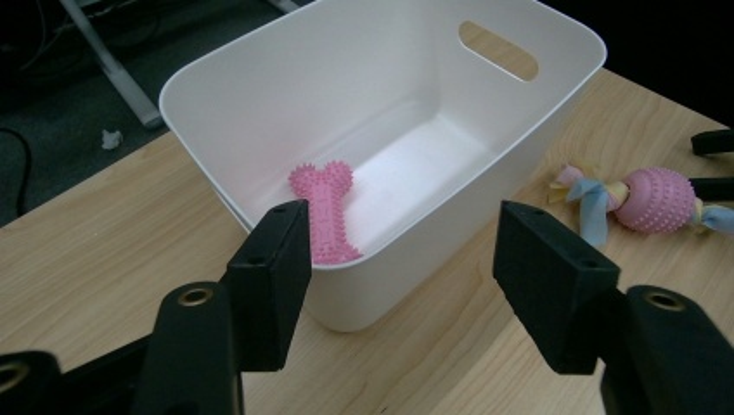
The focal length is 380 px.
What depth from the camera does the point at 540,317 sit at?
0.262 feet

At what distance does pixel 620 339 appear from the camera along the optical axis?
0.066 m

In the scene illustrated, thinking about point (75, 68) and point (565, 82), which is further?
point (75, 68)

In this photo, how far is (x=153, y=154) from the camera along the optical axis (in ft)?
1.273

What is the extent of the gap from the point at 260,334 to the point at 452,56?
343mm

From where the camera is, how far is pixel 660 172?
30.8 centimetres

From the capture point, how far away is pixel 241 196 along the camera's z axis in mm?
329

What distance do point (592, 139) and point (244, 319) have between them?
42.7 cm

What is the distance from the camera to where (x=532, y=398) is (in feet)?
0.878

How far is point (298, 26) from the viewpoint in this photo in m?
0.280

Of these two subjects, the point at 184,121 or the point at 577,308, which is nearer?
the point at 577,308

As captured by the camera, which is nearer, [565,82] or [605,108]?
[565,82]

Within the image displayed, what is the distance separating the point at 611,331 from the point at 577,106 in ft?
1.395

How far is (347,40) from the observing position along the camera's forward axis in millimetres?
321

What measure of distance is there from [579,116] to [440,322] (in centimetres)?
28.5

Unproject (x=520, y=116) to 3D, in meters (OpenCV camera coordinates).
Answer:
(0.138, -0.082, 0.337)

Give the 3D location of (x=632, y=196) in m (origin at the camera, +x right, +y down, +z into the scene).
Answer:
(0.221, -0.010, 0.311)
